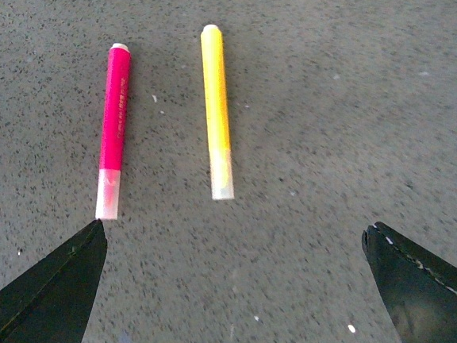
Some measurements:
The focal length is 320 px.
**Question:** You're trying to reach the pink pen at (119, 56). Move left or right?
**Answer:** For the pink pen at (119, 56), it's left.

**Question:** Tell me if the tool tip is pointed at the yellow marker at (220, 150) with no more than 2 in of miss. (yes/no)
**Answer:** Yes

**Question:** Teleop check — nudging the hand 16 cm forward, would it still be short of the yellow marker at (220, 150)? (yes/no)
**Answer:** No

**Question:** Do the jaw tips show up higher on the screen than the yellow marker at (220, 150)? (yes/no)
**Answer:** No.

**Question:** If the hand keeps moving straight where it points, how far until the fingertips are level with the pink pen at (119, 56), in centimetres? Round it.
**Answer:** 17 cm more.

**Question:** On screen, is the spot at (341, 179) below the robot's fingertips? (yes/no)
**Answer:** No.

